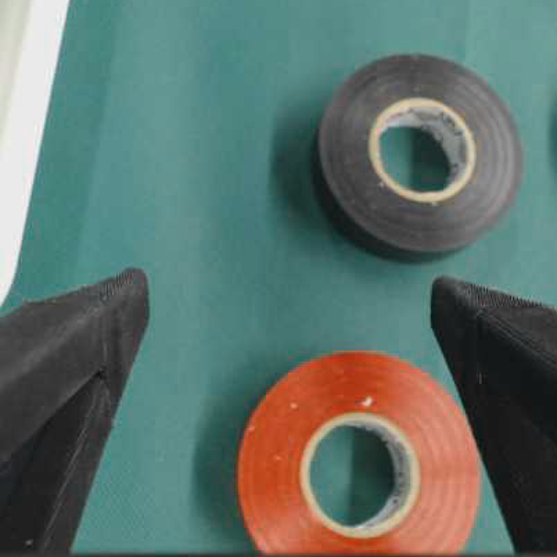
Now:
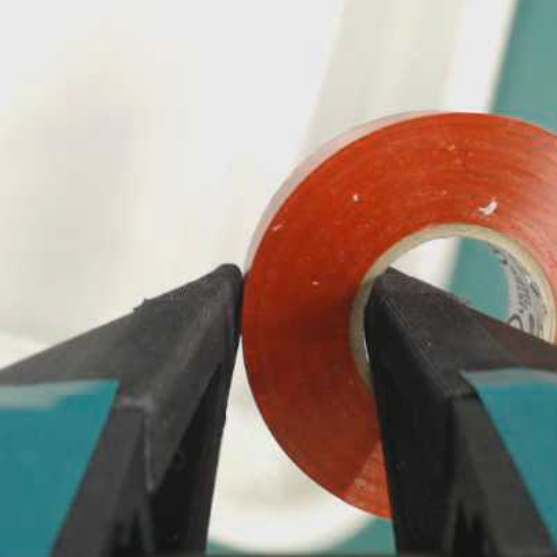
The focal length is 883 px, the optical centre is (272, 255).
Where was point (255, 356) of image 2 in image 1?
moved
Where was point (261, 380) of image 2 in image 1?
moved
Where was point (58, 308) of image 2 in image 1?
out of view
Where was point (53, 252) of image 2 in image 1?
out of view
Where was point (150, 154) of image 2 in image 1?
out of view
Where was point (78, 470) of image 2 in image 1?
on the gripper
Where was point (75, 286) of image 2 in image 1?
out of view
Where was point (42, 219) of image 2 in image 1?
out of view
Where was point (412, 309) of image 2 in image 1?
on the gripper
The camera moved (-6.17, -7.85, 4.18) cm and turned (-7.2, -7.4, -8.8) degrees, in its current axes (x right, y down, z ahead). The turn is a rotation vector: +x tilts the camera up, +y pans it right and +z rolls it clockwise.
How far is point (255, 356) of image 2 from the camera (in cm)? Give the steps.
Match in image 1: it moved, so can't triangulate
Depth by eye ≈ 13.2 cm
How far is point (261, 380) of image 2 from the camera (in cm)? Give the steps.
Match in image 1: it moved, so can't triangulate
Depth by eye ≈ 13.3 cm
